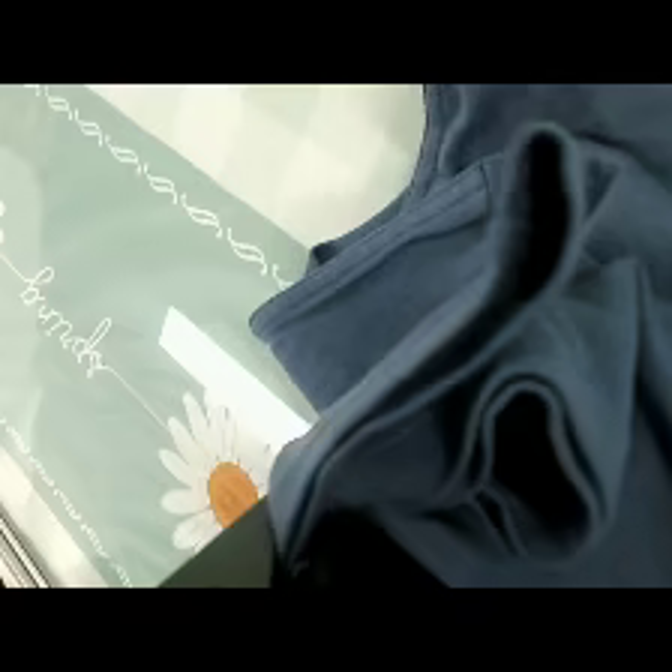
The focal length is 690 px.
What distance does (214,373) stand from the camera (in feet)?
1.153

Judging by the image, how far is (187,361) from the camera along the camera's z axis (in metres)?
0.364

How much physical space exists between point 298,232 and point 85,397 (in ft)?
0.703

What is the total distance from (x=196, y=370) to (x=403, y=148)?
16.2 cm

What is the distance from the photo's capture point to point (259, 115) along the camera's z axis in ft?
0.980

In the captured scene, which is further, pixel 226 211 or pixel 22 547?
pixel 22 547

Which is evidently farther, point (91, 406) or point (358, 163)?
point (91, 406)

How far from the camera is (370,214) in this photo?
0.881 ft

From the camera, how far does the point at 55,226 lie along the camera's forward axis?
0.426m

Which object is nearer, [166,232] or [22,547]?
[166,232]

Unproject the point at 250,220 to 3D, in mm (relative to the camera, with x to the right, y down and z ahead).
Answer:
(-19, -70, 313)

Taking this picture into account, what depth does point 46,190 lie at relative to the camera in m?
0.425

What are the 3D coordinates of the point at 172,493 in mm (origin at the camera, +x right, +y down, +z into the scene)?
(-69, 70, 399)

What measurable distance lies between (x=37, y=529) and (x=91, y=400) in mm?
155

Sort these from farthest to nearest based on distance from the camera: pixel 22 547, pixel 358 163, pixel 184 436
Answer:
pixel 22 547 > pixel 184 436 > pixel 358 163

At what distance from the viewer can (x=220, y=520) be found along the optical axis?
1.220 feet

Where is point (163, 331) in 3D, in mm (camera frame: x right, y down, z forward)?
(-70, -23, 373)

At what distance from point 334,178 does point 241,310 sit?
0.267 ft

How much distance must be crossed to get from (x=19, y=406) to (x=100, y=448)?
104 millimetres

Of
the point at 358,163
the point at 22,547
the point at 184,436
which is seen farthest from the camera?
the point at 22,547

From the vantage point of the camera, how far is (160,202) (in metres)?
0.354

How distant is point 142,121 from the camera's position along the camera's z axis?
352 mm

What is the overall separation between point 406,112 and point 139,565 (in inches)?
12.61
